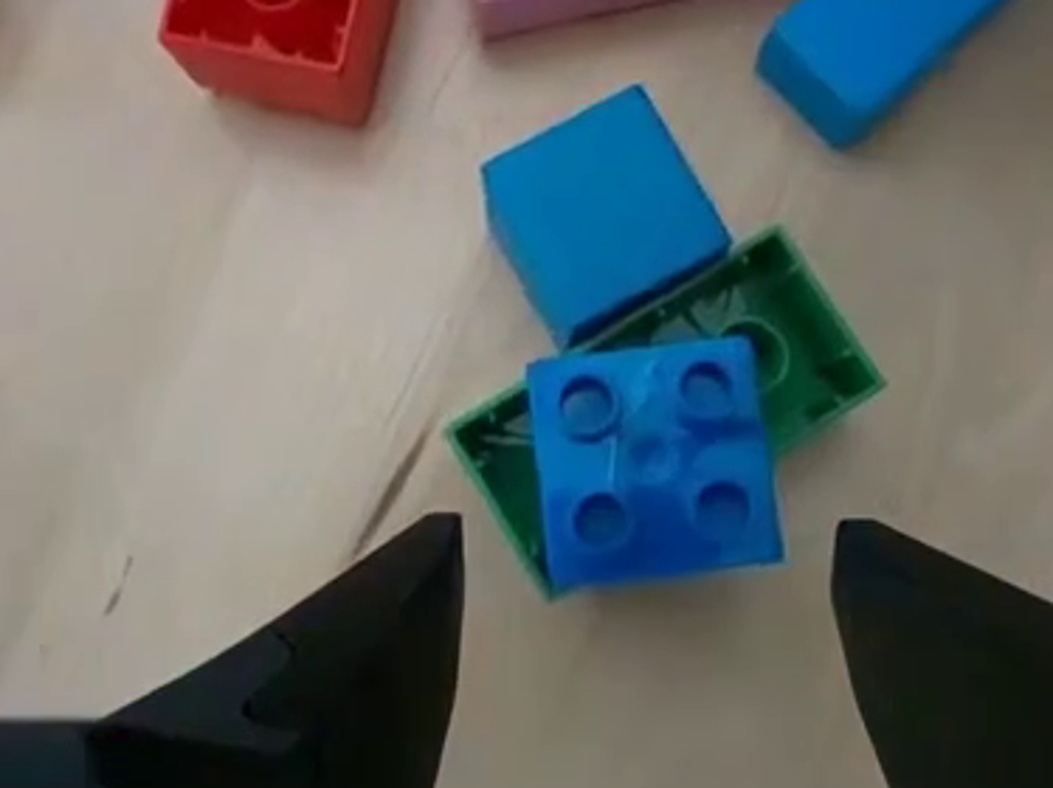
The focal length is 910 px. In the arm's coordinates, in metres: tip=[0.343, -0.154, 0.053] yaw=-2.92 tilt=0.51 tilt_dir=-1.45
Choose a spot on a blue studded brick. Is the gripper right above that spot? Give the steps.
Blue studded brick: at (654, 460)
Spot straight below the gripper: (614, 557)
Offset right in the picture: about 0.005 m
Offset up in the picture: about 0.013 m
Picture right, in the arm's axes = (cos(yaw), sin(yaw)) = (cos(-2.92), sin(-2.92)) = (-0.976, -0.220)
Picture up, in the arm's axes = (-sin(yaw), cos(yaw)) = (0.220, -0.976)
Move = offset right * picture right + offset up * picture up = 0.005 * (-0.976, -0.220) + 0.013 * (0.220, -0.976) = (-0.002, -0.014) m
Goal = tip + move = (0.343, -0.154) + (-0.002, -0.014) = (0.341, -0.168) m
Length of the move = sqrt((-0.002)^2 + (-0.014)^2) = 0.014 m
Lined up (within 0.02 m)? 0.014 < 0.02, so yes
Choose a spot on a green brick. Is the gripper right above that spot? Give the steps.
Green brick: at (831, 347)
Spot straight below the gripper: (614, 557)
Offset right in the picture: about 0.038 m
Offset up in the picture: about 0.032 m
Picture right, in the arm's axes = (cos(yaw), sin(yaw)) = (cos(-2.92), sin(-2.92)) = (-0.976, -0.220)
Picture up, in the arm's axes = (-sin(yaw), cos(yaw)) = (0.220, -0.976)
Move = offset right * picture right + offset up * picture up = 0.038 * (-0.976, -0.220) + 0.032 * (0.220, -0.976) = (-0.030, -0.040) m
Goal = tip + move = (0.343, -0.154) + (-0.030, -0.040) = (0.313, -0.194) m
Length of the move = sqrt((-0.030)^2 + (-0.040)^2) = 0.050 m
Lined up (within 0.02 m)? 0.050 >= 0.02, so no
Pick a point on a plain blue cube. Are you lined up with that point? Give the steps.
Plain blue cube: at (601, 204)
Spot straight below the gripper: (614, 557)
Offset right in the picture: about 0.000 m
Offset up in the picture: about 0.053 m
Picture right, in the arm's axes = (cos(yaw), sin(yaw)) = (cos(-2.92), sin(-2.92)) = (-0.976, -0.220)
Picture up, in the arm's axes = (-sin(yaw), cos(yaw)) = (0.220, -0.976)
Move = offset right * picture right + offset up * picture up = 0.000 * (-0.976, -0.220) + 0.053 * (0.220, -0.976) = (0.012, -0.052) m
Goal = tip + move = (0.343, -0.154) + (0.012, -0.052) = (0.355, -0.206) m
Length of the move = sqrt(0.012^2 + (-0.052)^2) = 0.053 m
Lined up (within 0.02 m)? 0.053 >= 0.02, so no
